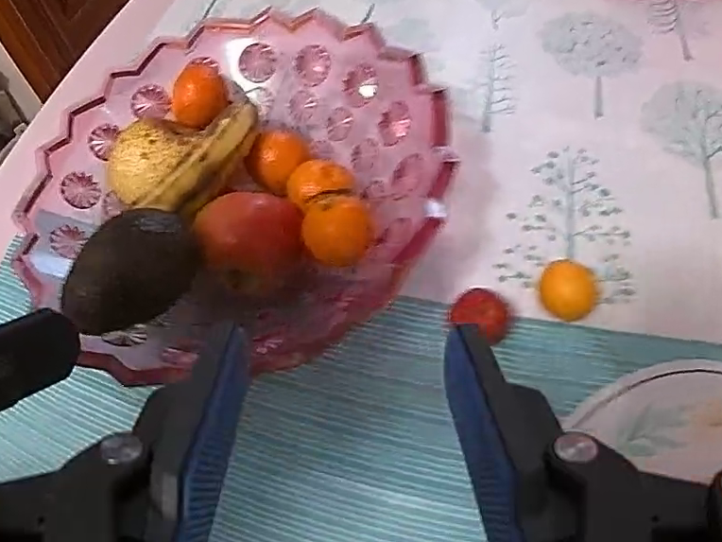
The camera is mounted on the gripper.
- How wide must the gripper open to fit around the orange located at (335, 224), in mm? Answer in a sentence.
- The orange located at (335, 224) is approximately 38 mm in width.
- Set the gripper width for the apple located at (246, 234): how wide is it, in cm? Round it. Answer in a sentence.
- The true width of the apple located at (246, 234) is 6 cm.
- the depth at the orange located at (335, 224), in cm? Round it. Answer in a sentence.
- Along the camera's viewing axis, the orange located at (335, 224) is 30 cm out.
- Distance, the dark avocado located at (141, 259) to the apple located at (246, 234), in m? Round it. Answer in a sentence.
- The segment joining the dark avocado located at (141, 259) and the apple located at (246, 234) has a length of 0.06 m.
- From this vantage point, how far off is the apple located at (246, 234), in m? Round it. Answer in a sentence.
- The estimated depth of the apple located at (246, 234) from the camera is 0.30 m.
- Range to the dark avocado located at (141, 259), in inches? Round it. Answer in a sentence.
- The dark avocado located at (141, 259) appears at a camera distance of 11 in.
